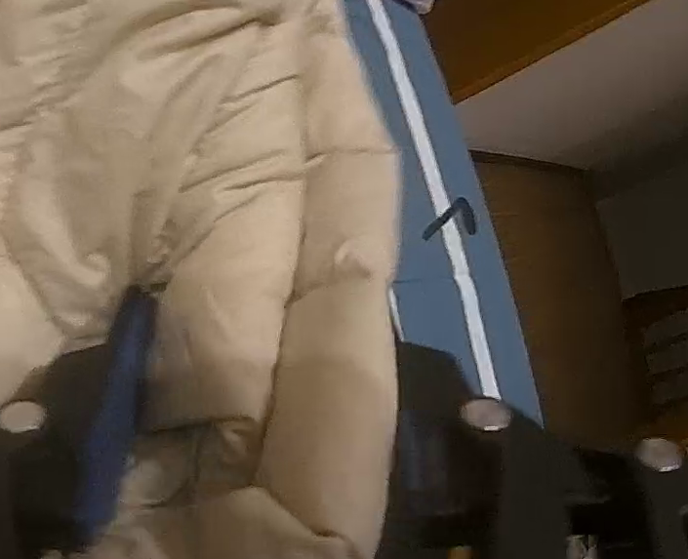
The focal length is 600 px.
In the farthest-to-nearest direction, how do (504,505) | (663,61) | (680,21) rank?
1. (663,61)
2. (680,21)
3. (504,505)

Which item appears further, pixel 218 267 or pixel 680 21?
pixel 680 21

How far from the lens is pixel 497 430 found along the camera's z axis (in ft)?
0.27

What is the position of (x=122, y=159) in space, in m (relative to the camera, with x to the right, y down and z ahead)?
(-0.043, -0.023, 0.110)

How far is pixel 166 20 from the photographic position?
107 mm

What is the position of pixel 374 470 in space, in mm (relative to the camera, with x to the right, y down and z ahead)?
(5, 27, 83)

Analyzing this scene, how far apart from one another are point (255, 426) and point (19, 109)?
85 mm

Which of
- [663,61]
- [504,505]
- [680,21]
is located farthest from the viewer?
[663,61]

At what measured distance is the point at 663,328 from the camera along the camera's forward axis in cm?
392.9

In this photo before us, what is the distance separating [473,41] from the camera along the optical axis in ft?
5.36

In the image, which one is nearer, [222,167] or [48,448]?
[48,448]

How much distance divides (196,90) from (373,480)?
76 mm

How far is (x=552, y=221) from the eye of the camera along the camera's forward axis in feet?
10.32

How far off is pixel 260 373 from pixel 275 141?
0.142ft

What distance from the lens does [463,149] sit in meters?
0.61

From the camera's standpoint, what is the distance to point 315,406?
8.8 cm

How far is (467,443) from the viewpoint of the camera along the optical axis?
0.08 metres

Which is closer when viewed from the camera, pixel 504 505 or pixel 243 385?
pixel 504 505

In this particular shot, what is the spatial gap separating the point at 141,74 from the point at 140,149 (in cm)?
1.5

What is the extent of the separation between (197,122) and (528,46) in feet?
5.35

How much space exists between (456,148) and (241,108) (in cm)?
51.5

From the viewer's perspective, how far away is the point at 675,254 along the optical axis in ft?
13.96

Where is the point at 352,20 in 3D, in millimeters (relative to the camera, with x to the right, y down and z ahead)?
(12, -232, 509)
